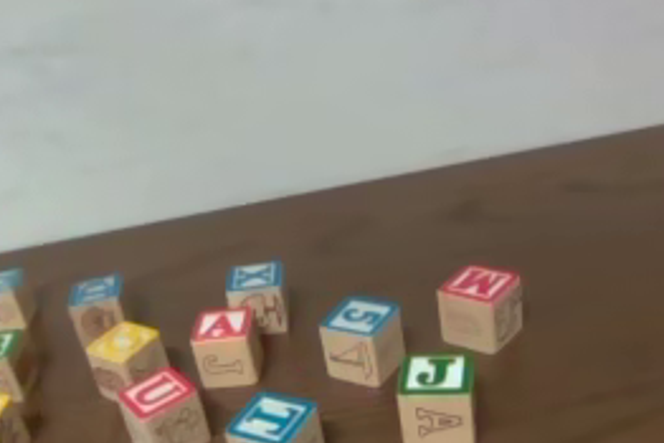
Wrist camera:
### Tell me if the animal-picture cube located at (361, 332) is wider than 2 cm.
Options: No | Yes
Yes

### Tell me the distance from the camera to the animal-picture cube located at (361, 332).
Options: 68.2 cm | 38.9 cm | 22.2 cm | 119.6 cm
38.9 cm

